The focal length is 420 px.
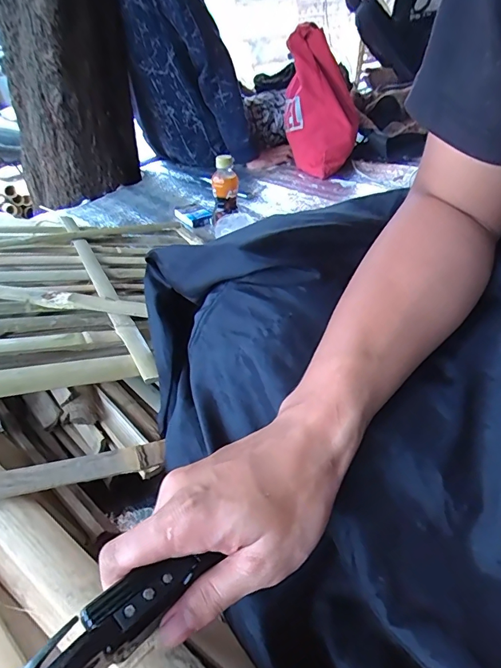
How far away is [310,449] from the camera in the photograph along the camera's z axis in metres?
0.234

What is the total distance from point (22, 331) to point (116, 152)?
2.795 feet

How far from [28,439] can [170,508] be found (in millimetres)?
296

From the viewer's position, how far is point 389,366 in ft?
0.896

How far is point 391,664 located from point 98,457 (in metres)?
0.243

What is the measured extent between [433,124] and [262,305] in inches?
7.05

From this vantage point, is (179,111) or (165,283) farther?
(179,111)

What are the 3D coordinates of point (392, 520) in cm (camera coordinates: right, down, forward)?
(9.2, 12.1, 27.5)

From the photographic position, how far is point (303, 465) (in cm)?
22.8

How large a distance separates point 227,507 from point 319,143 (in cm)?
108.9

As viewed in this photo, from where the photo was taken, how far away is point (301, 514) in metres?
0.217

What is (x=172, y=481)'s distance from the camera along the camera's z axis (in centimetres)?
22.7

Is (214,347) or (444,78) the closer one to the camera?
(444,78)

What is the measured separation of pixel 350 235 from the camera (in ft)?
1.219

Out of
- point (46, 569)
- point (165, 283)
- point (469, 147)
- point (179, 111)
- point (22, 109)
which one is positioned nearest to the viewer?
point (46, 569)

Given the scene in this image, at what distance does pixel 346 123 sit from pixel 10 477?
3.655 feet

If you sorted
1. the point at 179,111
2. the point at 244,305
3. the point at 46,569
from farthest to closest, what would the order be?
the point at 179,111 > the point at 244,305 > the point at 46,569

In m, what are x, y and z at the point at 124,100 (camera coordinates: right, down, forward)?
(-0.324, -0.603, 1.092)

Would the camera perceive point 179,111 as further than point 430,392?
Yes

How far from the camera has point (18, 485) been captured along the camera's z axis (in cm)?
30.6

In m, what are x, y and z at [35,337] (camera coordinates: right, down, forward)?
(-0.219, 0.003, 0.430)

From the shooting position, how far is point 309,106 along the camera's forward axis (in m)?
1.093

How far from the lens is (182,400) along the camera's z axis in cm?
37.0
